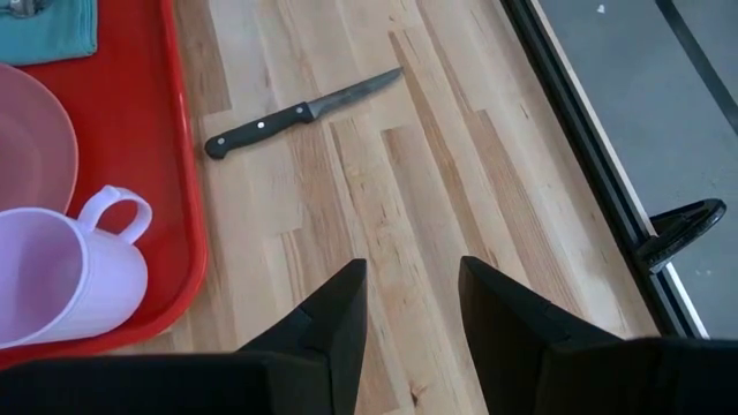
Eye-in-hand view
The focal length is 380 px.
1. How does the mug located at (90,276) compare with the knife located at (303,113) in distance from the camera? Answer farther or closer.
Closer
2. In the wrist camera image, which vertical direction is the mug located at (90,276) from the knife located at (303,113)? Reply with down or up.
Down
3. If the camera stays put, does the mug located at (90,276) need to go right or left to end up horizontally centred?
Right
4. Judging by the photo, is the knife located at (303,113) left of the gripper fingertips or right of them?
Left
